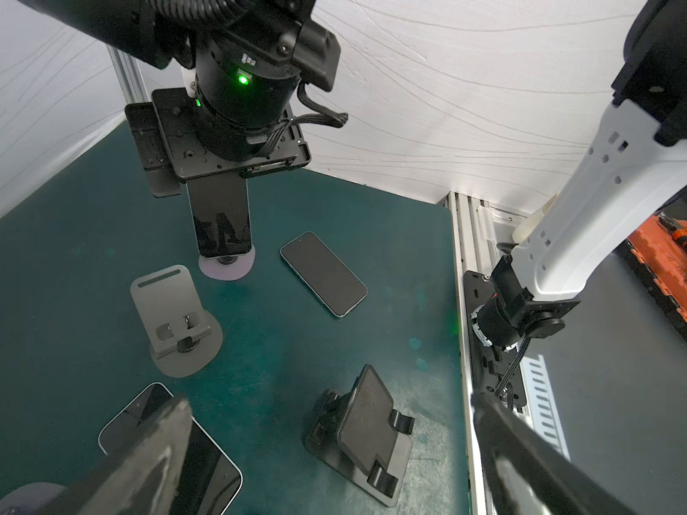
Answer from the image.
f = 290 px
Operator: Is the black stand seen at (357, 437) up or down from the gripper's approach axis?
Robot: down
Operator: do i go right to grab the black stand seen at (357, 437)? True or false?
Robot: true
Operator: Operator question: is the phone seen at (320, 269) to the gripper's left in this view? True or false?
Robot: true
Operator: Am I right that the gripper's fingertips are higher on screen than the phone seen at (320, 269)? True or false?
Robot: false
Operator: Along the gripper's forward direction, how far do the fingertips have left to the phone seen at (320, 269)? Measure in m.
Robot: 0.341 m
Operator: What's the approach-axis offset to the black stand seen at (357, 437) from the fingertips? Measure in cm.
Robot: 9.2 cm
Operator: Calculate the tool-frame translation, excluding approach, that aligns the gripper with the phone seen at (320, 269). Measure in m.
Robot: left by 0.018 m, down by 0.151 m
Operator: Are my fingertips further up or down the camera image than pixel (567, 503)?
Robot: up
